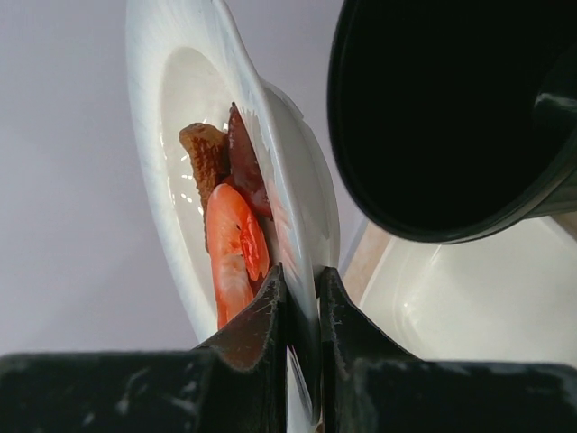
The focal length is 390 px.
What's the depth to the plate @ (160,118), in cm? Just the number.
22.0
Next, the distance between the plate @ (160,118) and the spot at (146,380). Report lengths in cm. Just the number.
20.7
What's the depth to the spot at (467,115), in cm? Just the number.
38.6
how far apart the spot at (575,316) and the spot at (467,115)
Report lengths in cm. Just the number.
25.2
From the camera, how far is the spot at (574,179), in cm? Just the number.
20.1
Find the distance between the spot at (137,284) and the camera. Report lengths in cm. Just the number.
68.3
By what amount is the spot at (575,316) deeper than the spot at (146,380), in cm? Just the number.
36.8
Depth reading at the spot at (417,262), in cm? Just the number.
59.4
